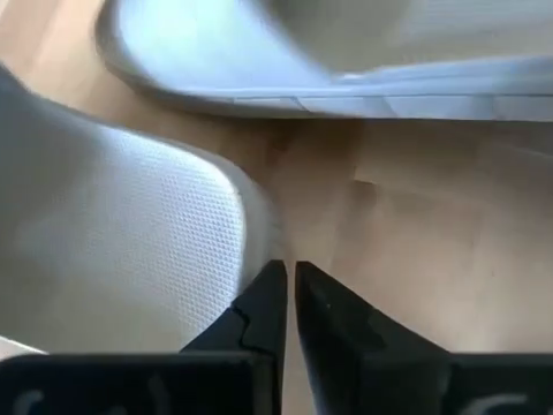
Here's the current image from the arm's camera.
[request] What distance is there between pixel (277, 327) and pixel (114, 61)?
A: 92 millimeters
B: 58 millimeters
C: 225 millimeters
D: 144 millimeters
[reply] D: 144 millimeters
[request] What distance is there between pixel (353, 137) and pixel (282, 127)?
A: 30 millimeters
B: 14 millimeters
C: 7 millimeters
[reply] A: 30 millimeters
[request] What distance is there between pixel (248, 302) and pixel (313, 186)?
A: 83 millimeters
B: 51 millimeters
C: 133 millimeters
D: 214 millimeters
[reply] A: 83 millimeters
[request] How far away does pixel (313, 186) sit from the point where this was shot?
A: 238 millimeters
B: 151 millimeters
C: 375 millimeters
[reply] B: 151 millimeters
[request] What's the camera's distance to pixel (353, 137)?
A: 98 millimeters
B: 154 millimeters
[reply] B: 154 millimeters
